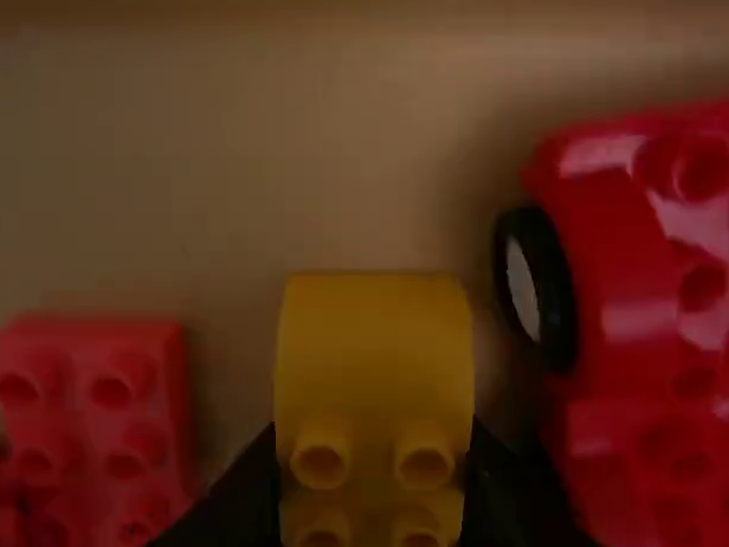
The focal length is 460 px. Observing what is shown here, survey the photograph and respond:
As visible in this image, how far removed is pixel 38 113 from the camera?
0.254 feet

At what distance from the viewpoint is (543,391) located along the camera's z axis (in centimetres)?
8.9

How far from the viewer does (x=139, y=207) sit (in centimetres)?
8.3

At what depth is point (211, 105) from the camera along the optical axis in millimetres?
77

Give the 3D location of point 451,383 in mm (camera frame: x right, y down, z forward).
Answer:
(14, 18, 74)

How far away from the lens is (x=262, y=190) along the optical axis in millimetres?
82

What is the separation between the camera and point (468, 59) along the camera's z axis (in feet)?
0.244

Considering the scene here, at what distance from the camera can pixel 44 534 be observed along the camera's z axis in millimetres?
93

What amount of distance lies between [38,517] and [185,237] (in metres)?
0.065

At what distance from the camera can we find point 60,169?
81mm

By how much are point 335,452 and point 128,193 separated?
0.188 feet

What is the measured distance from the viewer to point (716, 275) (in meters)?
0.063

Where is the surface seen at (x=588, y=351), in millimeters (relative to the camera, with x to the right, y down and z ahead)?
(32, 11, 66)

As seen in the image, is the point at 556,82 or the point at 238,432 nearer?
the point at 556,82

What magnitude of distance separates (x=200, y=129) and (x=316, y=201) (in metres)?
0.023

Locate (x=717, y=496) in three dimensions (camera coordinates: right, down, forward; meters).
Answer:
(0.058, 0.037, 0.074)

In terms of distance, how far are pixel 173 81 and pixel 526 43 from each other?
0.058 meters

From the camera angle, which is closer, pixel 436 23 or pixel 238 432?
pixel 436 23

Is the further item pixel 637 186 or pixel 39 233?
pixel 39 233

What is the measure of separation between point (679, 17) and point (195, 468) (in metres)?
0.122

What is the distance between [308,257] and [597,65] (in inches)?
2.31
